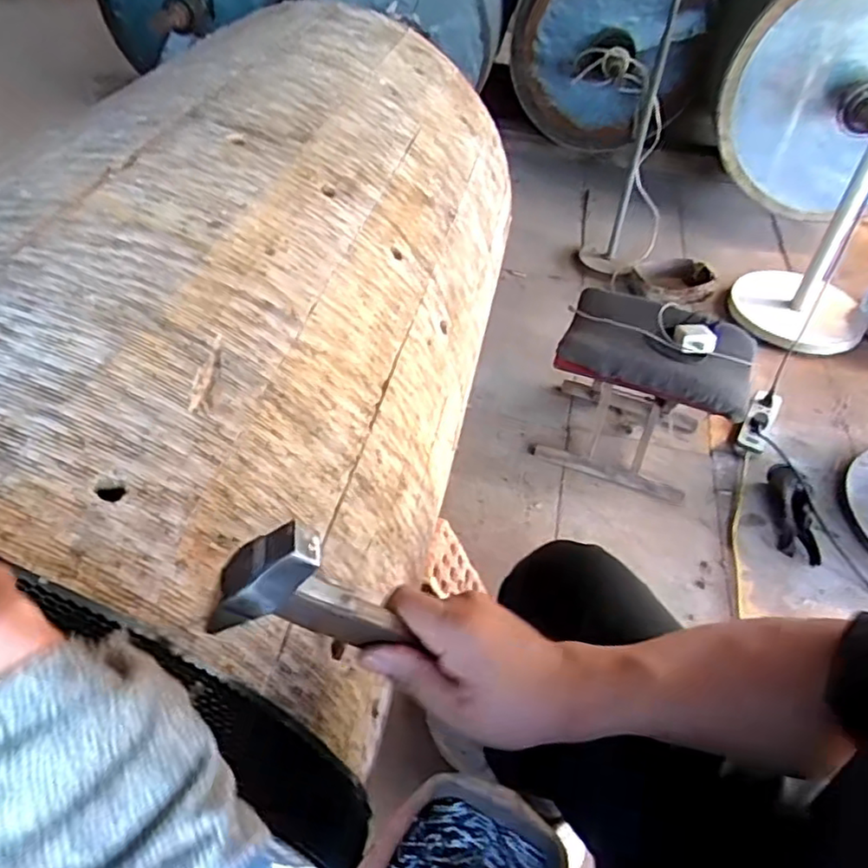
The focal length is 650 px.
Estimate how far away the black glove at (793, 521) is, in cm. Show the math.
Edges: (790, 466), (809, 564)
True size ≈ 18.8 cm
Apparent size = √((809 − 790)² + (564 − 466)²) = 100 px
Depth = focal length × true size ÷ apparent size = 650 × 18.8 ÷ 100 = 122.2 cm
